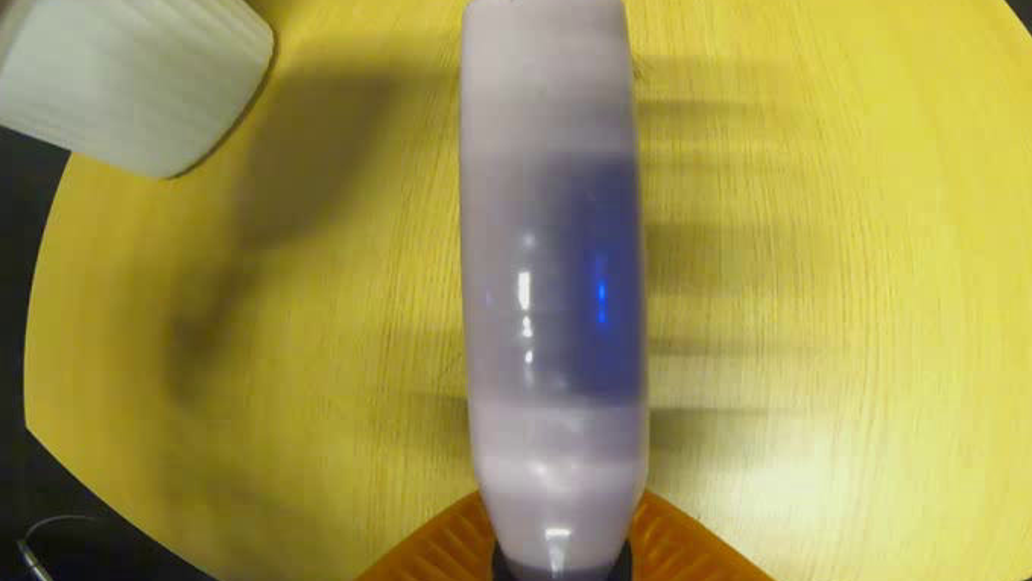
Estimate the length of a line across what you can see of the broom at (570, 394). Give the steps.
Real size ≈ 3.8 cm
Edges: (468, 399), (646, 392)
Size in the image = √((646 - 468)² + (399 - 392)²) = 178 px
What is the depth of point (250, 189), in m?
0.273
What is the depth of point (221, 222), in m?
0.277
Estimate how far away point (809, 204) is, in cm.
20.0
